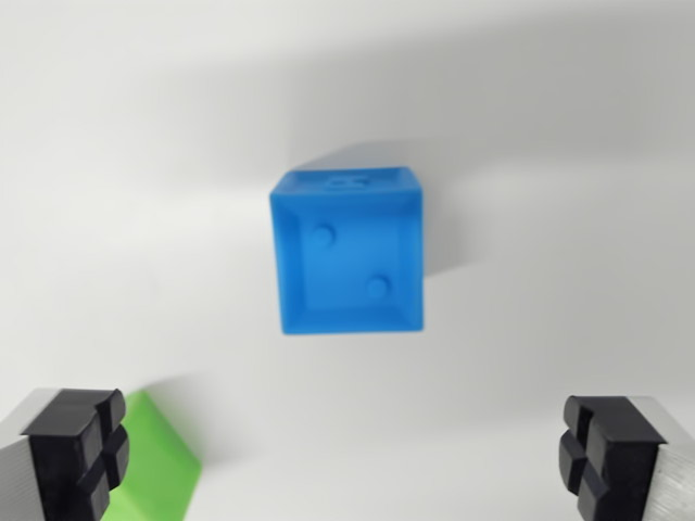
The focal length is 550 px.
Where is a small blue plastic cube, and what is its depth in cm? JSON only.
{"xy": [349, 225], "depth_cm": 19.6}
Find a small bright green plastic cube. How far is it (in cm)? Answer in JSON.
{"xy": [155, 491], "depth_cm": 24.1}
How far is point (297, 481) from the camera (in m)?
0.28
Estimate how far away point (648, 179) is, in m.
0.24
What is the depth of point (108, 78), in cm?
22.8
